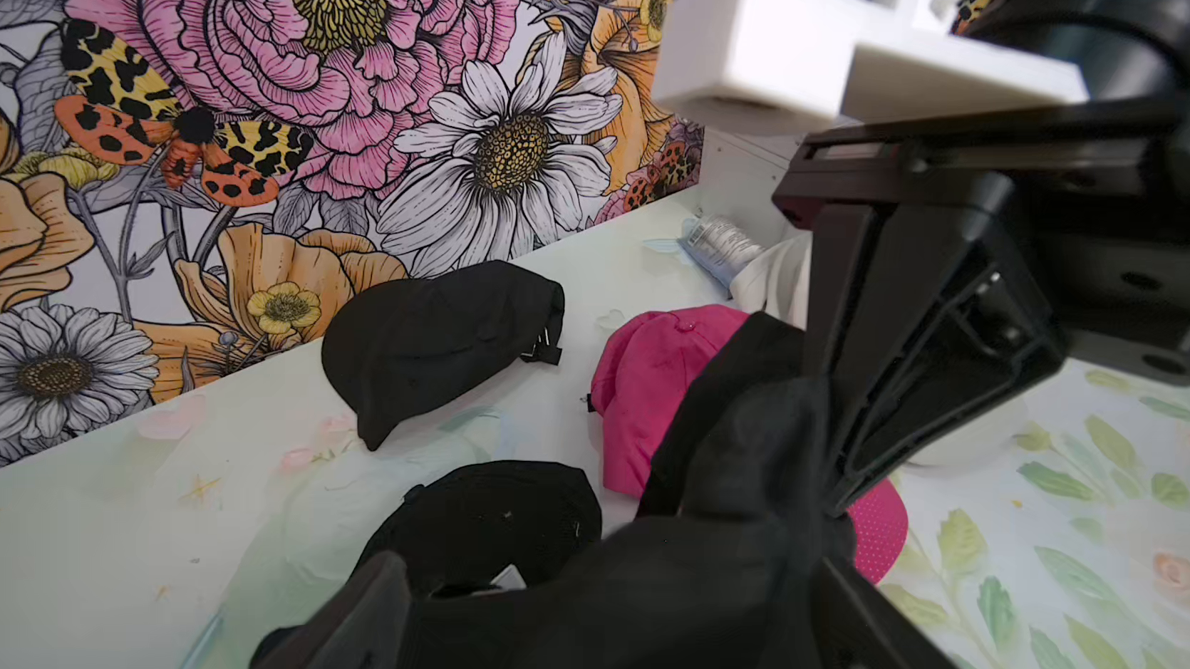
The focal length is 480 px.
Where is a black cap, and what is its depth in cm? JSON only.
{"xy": [421, 338], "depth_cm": 41.2}
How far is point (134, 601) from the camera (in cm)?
32.6
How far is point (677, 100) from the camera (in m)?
0.11
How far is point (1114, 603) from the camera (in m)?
0.33
